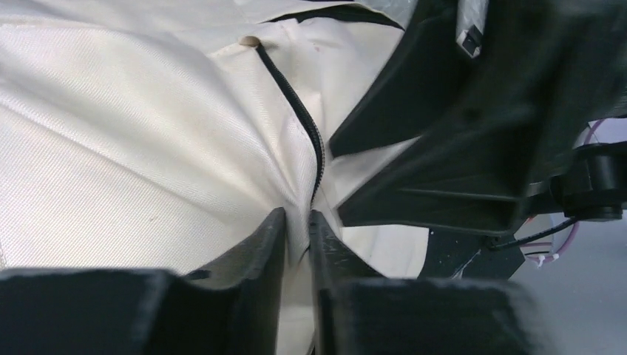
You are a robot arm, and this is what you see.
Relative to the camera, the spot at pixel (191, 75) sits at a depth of 19 cm.
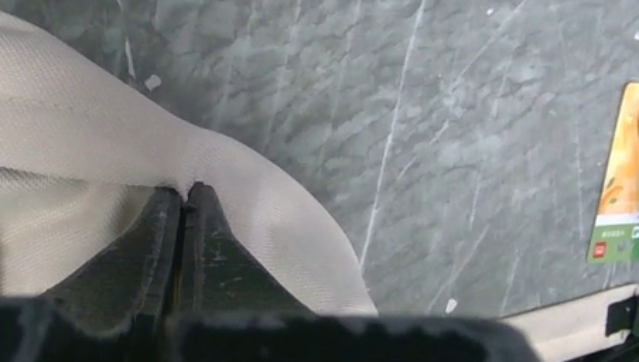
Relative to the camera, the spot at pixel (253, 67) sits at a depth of 29 cm.
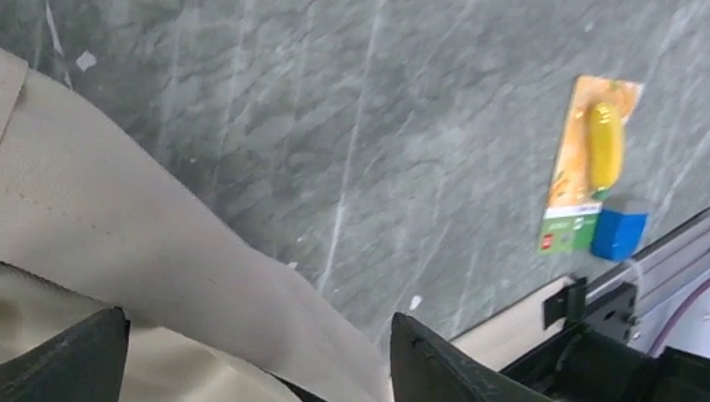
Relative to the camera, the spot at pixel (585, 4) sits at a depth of 42 cm.
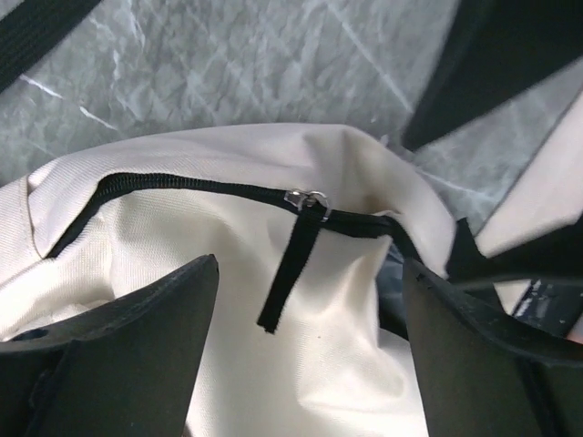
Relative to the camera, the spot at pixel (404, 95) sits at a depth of 26 cm.
